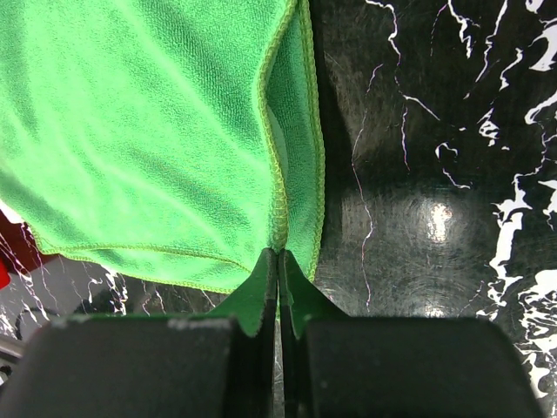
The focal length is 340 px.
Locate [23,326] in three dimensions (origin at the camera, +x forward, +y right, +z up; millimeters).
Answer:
(449, -344, -152)

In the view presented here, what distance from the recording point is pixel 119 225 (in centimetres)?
24.8

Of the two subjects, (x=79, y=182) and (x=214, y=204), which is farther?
(x=79, y=182)

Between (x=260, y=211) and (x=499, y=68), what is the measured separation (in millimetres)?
123

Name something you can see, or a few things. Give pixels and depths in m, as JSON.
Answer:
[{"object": "bright green towel", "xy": [149, 131], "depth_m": 0.196}]

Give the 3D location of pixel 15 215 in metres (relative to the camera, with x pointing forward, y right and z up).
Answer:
(0.302, -0.239, -0.003)

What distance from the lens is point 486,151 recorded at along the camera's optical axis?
135 millimetres

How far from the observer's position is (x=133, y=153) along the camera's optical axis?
0.206 metres

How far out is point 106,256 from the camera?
0.889ft

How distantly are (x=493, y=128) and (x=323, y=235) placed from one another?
93mm

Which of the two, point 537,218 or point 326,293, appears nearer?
point 537,218

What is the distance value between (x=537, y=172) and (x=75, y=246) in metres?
0.309

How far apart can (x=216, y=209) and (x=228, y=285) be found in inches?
2.33

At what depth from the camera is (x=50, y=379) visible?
1.20 inches

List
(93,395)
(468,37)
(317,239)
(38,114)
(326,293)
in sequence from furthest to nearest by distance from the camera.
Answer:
(38,114)
(326,293)
(317,239)
(468,37)
(93,395)

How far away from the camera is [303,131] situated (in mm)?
158

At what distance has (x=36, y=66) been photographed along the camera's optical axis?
0.211 m

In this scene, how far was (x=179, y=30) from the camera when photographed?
158 mm
